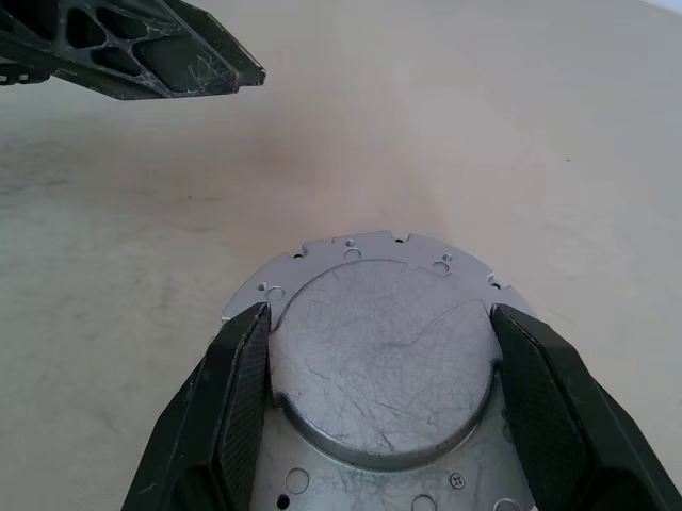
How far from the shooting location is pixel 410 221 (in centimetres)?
17.4

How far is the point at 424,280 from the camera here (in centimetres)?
10.8

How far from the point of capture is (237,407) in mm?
72

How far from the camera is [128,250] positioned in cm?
16.3

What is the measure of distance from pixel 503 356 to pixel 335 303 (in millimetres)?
40

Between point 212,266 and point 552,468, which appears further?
point 212,266

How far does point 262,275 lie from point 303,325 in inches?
0.84

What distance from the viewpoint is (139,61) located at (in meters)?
0.096

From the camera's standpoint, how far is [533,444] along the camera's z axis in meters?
0.078

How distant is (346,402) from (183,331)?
0.247 ft

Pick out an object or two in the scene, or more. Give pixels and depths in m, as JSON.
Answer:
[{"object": "silvery lid", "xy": [352, 250], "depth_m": 0.119}]

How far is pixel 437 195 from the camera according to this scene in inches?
7.31

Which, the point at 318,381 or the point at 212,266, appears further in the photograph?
the point at 212,266

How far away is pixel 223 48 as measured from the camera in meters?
0.096

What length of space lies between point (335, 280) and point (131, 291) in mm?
86

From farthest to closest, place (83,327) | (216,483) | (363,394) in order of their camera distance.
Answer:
(83,327)
(363,394)
(216,483)

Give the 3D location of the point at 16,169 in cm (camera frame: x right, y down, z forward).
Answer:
(-14.3, -3.7, 18.8)

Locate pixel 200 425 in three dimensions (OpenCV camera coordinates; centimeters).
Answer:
(-2.1, 2.7, 6.6)
